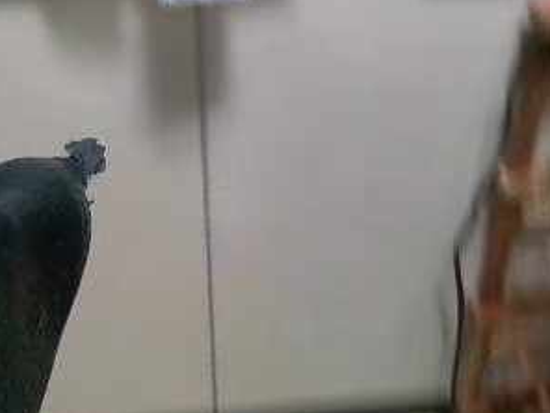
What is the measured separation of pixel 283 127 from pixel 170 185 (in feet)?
0.403

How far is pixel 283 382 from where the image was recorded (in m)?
0.914

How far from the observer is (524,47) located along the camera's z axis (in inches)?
26.20

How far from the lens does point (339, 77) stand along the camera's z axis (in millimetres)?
673

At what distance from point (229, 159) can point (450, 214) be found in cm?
23.7

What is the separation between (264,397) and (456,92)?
43.9 cm

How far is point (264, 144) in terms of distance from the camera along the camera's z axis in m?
0.710

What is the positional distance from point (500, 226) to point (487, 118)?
11.3 centimetres

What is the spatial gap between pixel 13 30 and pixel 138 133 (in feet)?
0.465

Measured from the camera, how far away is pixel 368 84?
68.0cm

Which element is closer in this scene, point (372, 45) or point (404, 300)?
point (372, 45)

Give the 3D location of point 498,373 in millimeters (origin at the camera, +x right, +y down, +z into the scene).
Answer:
(251, 184, 883)

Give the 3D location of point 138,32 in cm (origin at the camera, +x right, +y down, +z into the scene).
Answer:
(-11.4, -14.5, 62.5)

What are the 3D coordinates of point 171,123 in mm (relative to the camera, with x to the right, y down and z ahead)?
(-93, -75, 686)

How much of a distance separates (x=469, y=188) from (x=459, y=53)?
0.154 m

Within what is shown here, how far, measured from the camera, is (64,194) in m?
0.091

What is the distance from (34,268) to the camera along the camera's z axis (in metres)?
0.082

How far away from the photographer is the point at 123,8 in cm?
61.0

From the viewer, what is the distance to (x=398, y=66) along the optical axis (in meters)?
0.671
